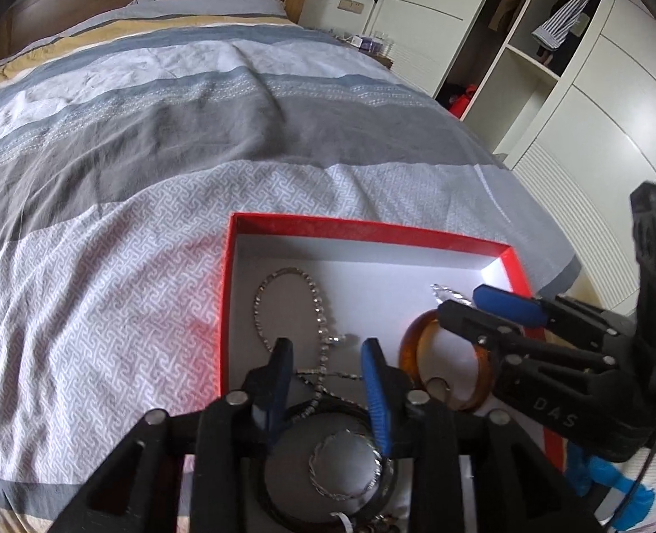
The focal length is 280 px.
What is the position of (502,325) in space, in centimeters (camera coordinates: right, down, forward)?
(8.8, 2.9, 11.8)

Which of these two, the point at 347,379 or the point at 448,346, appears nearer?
the point at 347,379

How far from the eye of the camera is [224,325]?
0.10 meters

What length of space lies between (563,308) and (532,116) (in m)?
1.60

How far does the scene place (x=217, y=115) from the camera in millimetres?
235

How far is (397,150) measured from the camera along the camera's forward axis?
0.28 m

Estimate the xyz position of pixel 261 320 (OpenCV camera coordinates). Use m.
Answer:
(-0.035, 0.028, 0.142)

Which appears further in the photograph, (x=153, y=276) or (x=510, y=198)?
(x=510, y=198)

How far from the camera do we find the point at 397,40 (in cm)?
115.4

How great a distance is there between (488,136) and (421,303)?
1.52 meters

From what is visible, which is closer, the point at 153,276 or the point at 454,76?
the point at 153,276

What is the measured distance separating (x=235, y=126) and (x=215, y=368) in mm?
210

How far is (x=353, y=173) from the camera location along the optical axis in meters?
0.23

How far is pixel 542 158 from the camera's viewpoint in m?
0.75

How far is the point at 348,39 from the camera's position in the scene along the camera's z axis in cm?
125.5

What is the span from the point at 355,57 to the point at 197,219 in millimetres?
628

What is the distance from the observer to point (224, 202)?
0.17 meters
